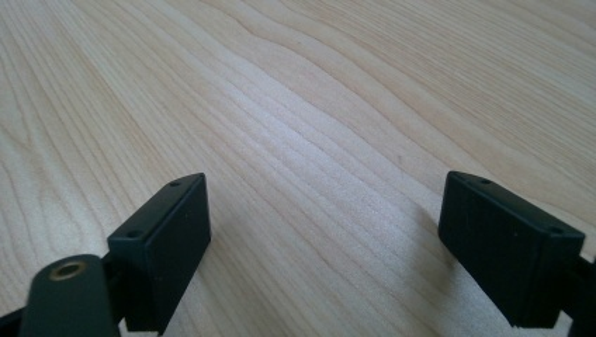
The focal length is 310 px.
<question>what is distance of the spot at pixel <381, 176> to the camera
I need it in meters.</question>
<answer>I'd say 0.113 meters.</answer>
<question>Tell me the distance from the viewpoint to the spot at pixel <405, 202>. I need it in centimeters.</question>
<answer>Approximately 10.7 centimeters.</answer>
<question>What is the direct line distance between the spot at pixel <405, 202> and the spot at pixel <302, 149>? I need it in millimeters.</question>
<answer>I get 42 millimeters.</answer>
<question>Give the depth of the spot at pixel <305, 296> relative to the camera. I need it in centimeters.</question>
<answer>I'd say 9.2 centimeters.</answer>
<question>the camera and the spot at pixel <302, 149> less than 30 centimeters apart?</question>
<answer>yep</answer>
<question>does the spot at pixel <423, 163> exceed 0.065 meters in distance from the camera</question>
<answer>yep</answer>
